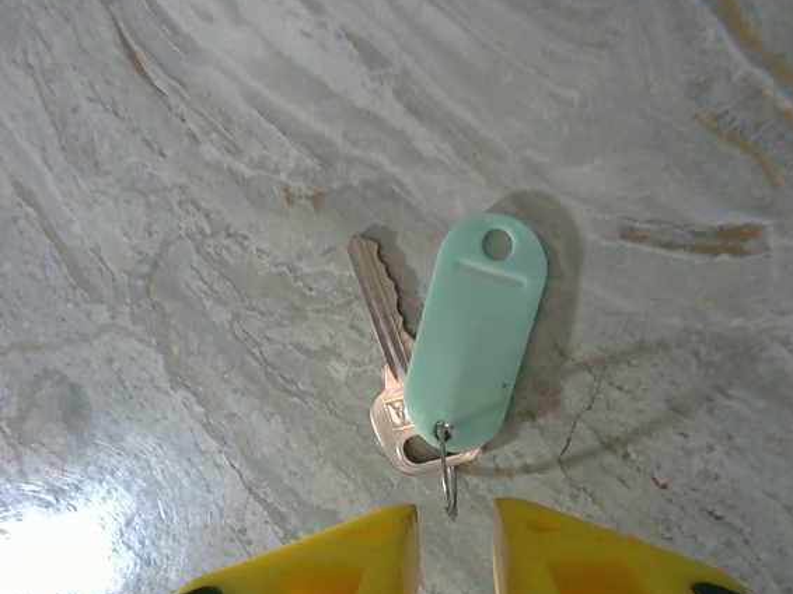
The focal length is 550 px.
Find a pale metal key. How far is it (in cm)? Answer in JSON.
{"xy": [390, 422], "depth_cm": 12.1}
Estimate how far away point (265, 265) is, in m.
0.129
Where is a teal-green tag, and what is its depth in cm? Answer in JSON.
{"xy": [491, 272], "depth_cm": 10.7}
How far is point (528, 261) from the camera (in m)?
0.105
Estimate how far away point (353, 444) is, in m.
0.127
